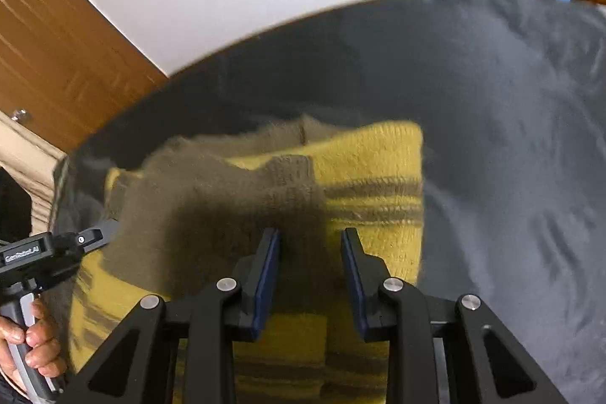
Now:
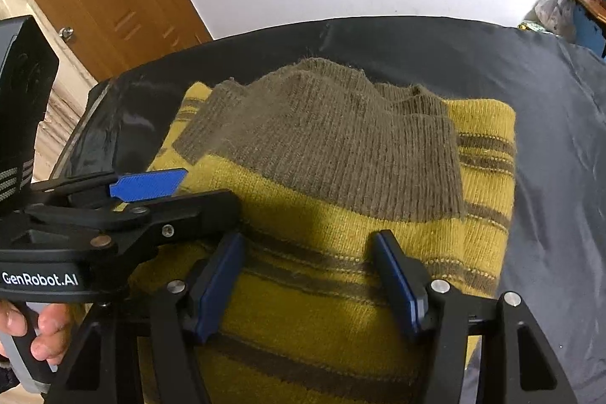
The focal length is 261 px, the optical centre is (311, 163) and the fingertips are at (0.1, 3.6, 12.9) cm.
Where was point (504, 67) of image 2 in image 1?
[422, 51]
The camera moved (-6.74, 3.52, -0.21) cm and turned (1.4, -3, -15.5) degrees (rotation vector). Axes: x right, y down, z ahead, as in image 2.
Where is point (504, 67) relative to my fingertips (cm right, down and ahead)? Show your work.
Same point in image 1: (422, 51)
Lens distortion: too large to triangulate
Depth by eye ~ 20.3 cm
Right of the camera ~ 20.2 cm
Down from the camera ~ -10.0 cm
From the fingertips = (right, down, depth) - fingertips = (20.2, -10.0, 20.3) - (0.1, 3.6, 12.9) = (20.1, -13.6, 7.4) cm
Between the fingers? no
